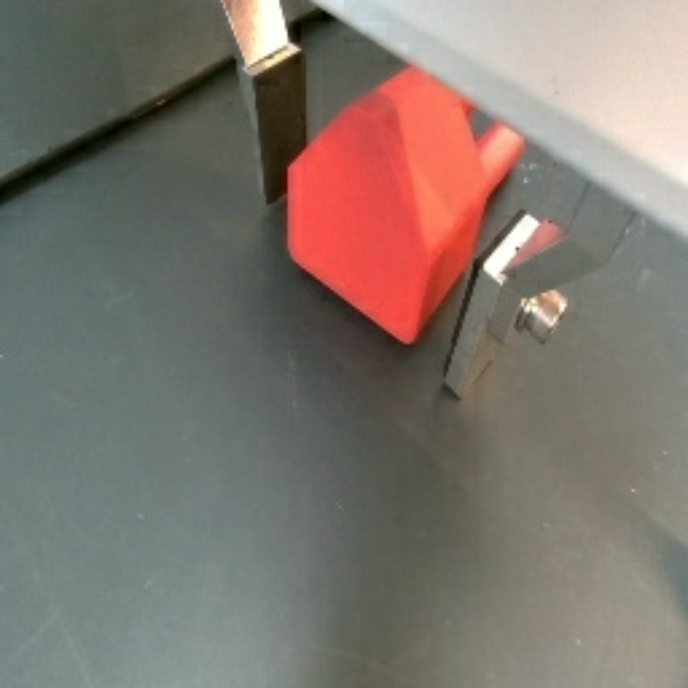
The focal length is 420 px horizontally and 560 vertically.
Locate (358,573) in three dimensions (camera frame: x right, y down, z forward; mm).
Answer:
(6, 42, 103)

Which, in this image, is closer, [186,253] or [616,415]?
[616,415]

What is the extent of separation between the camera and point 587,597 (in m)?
0.101

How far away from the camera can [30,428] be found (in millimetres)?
121

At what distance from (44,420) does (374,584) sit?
0.101 m

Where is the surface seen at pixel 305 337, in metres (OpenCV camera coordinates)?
(-0.010, -0.002, 0.140)

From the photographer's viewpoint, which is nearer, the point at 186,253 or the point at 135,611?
the point at 135,611

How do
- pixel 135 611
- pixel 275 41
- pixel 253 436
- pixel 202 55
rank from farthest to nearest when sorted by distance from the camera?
pixel 202 55 > pixel 275 41 > pixel 253 436 > pixel 135 611

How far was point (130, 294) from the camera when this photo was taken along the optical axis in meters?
0.148

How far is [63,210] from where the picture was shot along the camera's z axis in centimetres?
17.0

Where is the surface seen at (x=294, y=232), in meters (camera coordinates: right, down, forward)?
(-0.014, -0.029, 0.144)

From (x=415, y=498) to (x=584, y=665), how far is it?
46 millimetres

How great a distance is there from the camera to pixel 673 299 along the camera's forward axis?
5.93 inches

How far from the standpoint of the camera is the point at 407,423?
0.124 m

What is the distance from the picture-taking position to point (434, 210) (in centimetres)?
11.6

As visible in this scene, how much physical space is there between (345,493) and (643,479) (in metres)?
0.083

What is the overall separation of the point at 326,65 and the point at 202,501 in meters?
0.197

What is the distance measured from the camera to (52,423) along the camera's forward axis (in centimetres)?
12.2

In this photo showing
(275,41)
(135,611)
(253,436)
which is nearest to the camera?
(135,611)

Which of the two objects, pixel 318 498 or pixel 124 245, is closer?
pixel 318 498

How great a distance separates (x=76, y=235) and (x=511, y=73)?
0.162 meters

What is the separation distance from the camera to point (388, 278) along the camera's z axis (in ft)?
0.411

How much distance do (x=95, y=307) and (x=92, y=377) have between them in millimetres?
24
